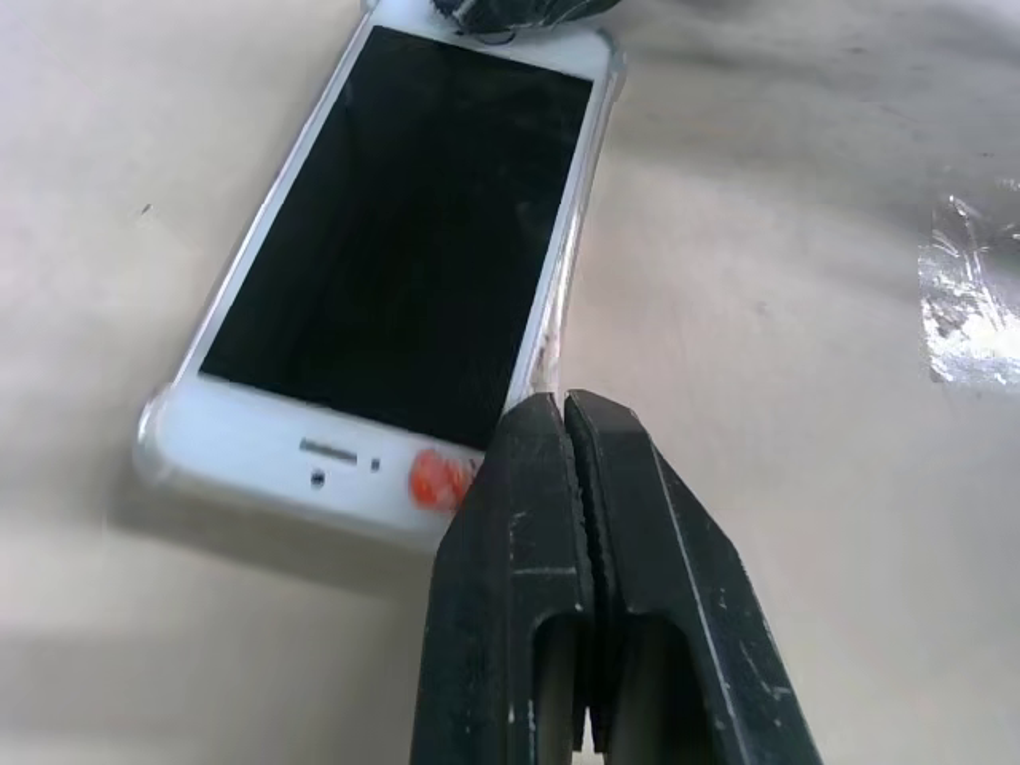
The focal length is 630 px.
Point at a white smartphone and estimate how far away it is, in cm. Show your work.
Position in the image: (472, 203)
Endpoints: (268, 197), (537, 346)
Span in pixels = √((537 − 268)² + (346 − 197)²) = 308 px
Real span ≈ 5.7 cm
Depth = focal length × real span ÷ span in pixels = 630 × 5.7 ÷ 308 = 11.7 cm
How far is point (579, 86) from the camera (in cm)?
13.2
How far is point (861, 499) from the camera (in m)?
0.109
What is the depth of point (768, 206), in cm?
13.3
